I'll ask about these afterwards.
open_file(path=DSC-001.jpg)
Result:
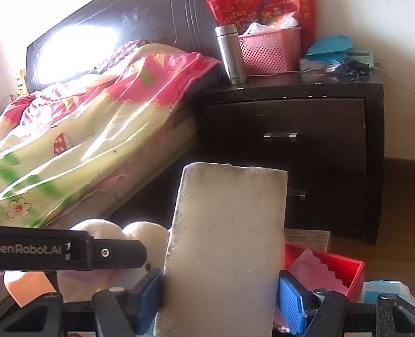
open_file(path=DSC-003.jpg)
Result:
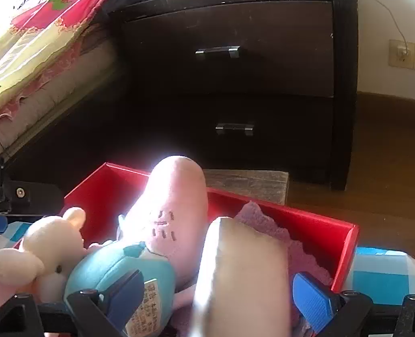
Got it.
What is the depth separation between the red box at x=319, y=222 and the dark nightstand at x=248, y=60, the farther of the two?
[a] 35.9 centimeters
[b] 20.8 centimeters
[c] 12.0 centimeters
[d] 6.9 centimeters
[a]
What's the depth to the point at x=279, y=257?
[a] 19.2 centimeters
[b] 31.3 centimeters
[a]
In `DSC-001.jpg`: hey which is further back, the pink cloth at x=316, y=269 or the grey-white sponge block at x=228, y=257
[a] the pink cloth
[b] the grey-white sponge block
[a]
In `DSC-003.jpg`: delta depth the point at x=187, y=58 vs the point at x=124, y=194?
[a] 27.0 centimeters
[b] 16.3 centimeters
[a]
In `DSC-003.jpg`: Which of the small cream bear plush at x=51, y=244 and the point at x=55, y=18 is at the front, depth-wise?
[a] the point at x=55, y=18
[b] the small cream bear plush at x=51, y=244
[b]
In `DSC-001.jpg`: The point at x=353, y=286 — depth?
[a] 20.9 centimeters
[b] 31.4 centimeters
[b]
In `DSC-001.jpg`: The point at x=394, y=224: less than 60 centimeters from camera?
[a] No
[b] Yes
[a]
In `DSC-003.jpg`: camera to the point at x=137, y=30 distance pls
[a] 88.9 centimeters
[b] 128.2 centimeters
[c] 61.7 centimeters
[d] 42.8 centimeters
[c]
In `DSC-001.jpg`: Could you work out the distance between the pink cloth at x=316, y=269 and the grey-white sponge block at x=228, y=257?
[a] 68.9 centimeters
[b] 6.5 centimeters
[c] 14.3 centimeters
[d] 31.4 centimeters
[d]
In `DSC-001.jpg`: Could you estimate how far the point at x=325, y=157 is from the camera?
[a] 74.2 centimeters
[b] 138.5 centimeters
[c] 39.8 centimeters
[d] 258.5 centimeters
[a]
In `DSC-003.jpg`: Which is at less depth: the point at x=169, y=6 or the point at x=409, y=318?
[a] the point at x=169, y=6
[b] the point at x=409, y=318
[b]
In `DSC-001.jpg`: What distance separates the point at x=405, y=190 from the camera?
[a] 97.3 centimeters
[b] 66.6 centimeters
[a]
